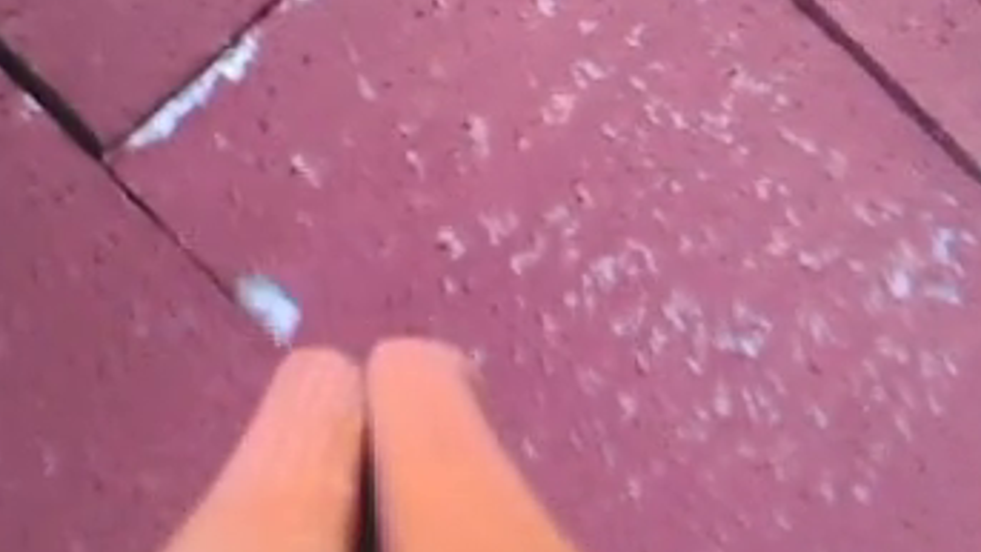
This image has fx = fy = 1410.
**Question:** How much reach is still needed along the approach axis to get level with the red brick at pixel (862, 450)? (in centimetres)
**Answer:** 11.1 cm

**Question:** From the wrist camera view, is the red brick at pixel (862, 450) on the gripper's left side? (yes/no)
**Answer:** no

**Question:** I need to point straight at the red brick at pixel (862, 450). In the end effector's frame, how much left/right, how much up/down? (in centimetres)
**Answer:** right by 8.8 cm and down by 7.9 cm

